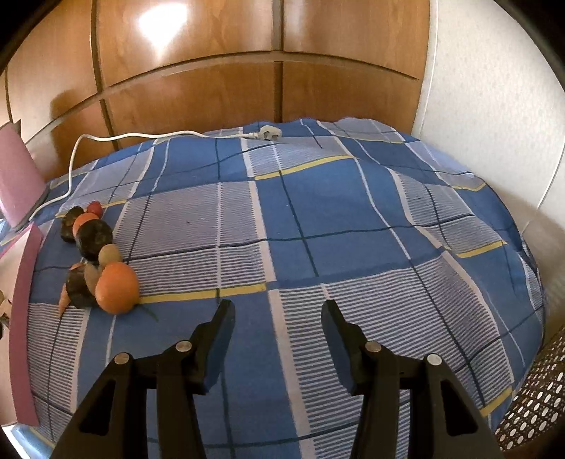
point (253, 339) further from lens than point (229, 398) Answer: Yes
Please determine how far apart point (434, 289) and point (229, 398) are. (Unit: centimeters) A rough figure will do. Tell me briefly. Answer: I get 19 centimeters.
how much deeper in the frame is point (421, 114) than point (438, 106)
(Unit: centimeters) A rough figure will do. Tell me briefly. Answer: Something like 7 centimeters.
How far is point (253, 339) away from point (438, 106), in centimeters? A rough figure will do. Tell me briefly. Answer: Somewhere around 65 centimeters.
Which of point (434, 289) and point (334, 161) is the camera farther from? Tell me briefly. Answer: Point (334, 161) is deeper.
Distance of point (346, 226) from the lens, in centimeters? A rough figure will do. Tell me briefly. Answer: 21 centimeters, roughly.
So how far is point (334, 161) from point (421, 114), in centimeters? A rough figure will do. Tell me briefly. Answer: Around 46 centimeters, point to point.
